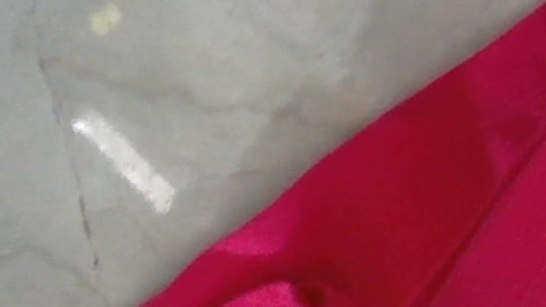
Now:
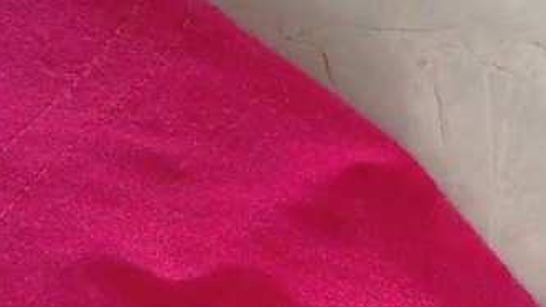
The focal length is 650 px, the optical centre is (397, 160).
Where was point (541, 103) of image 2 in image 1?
out of view
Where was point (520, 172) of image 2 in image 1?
out of view
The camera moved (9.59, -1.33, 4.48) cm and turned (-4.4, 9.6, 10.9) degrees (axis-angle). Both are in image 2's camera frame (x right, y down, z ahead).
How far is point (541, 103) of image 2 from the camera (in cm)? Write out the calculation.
Match in image 1: out of view, so can't triangulate
Estimated depth ≈ 12.9 cm
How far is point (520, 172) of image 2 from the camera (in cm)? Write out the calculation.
Match in image 1: out of view, so can't triangulate
Estimated depth ≈ 13.4 cm
